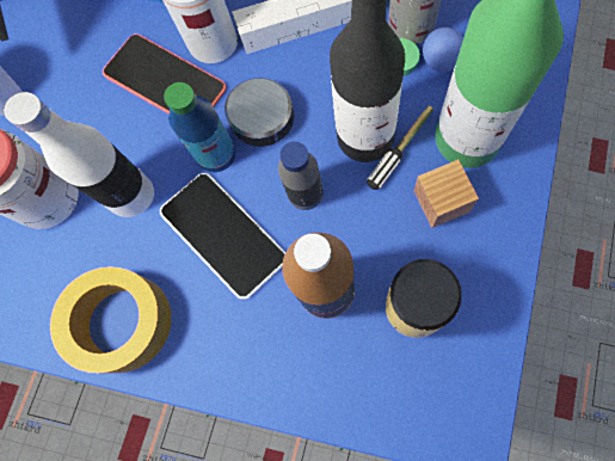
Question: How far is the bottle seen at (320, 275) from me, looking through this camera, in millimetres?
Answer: 488

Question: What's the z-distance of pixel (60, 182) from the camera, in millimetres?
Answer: 687

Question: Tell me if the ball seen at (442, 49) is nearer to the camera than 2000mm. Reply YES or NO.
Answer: YES

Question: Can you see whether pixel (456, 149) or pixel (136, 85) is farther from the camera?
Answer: pixel (136, 85)

